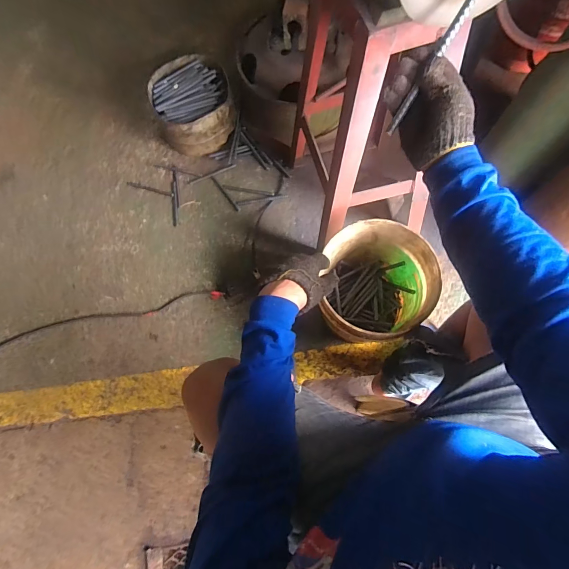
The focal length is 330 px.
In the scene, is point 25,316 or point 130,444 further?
point 25,316

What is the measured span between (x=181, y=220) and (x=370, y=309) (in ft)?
2.43

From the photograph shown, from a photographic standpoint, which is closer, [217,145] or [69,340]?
[69,340]

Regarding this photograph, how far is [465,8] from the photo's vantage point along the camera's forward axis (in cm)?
40.9

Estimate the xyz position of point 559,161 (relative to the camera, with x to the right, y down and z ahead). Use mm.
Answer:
(679, -304, 813)

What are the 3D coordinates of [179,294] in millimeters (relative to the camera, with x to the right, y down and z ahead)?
(-361, 34, 1132)

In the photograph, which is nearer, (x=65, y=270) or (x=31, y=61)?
(x=65, y=270)

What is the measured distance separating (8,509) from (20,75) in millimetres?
1666

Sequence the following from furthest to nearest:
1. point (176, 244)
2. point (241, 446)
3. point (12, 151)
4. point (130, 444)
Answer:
1. point (12, 151)
2. point (176, 244)
3. point (130, 444)
4. point (241, 446)

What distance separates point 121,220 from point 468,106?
1142 millimetres

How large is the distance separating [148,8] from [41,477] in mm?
1914

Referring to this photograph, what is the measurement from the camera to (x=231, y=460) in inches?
15.26

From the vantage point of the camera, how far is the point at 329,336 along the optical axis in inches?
44.62

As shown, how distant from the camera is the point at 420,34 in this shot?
0.55 meters

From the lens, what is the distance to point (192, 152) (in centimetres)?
125.9

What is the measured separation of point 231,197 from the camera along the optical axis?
1.21 m

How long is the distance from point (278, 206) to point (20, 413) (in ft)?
3.58

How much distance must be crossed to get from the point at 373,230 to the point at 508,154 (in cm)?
43.8

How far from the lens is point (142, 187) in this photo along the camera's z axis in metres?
1.25

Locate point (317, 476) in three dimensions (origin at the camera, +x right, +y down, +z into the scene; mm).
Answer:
(45, 263, 451)

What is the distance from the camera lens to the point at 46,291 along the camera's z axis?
116.2 centimetres

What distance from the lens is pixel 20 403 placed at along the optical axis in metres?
1.06

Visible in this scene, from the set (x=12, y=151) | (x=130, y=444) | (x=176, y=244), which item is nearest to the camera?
(x=130, y=444)
